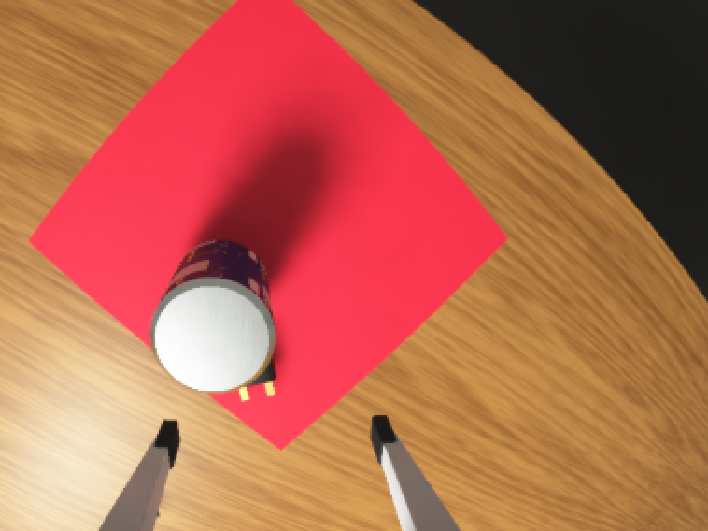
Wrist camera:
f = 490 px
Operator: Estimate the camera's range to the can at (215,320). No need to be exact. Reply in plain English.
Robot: I'd say 26 centimetres.
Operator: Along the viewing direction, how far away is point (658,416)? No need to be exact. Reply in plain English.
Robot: It's 53 centimetres away.
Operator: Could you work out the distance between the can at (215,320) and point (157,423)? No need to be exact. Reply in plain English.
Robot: approx 19 centimetres
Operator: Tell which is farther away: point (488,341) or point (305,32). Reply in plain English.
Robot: Point (488,341) is more distant.
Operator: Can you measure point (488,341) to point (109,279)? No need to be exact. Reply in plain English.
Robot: Straight line: 33 centimetres.
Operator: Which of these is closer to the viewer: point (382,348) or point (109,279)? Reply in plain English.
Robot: The nearer one is point (109,279).
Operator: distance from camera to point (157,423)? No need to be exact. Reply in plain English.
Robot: 39 centimetres from the camera.
